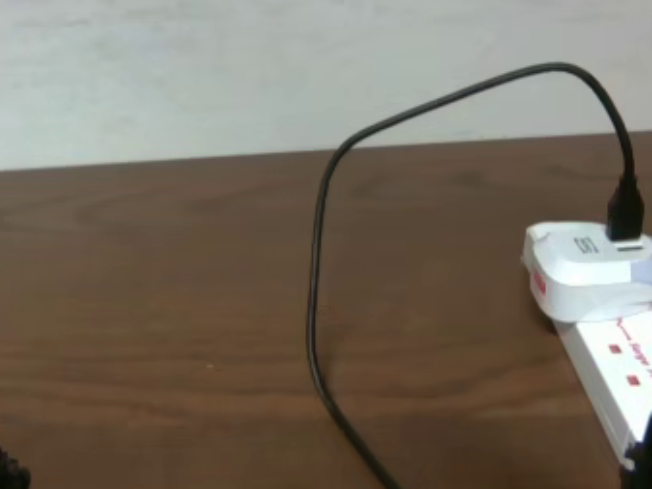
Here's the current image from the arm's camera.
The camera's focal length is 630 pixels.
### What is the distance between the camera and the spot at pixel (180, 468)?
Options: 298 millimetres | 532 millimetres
298 millimetres

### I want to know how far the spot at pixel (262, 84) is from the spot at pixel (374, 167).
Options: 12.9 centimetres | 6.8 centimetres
12.9 centimetres

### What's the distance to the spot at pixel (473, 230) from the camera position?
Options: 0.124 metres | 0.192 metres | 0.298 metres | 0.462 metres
0.462 metres

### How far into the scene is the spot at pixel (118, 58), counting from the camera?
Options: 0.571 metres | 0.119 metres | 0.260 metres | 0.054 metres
0.571 metres

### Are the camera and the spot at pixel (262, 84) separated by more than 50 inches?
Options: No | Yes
No

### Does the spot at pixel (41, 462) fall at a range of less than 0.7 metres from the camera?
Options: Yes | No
Yes

